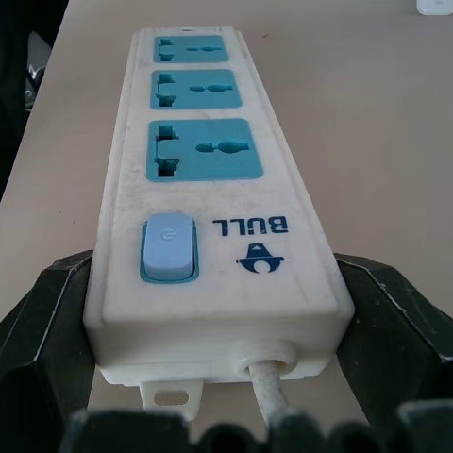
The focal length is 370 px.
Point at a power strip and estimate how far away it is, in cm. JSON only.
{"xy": [204, 112], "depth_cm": 12.3}
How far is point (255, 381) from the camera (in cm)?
8.1
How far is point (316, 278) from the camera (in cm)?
7.7
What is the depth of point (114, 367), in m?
0.082
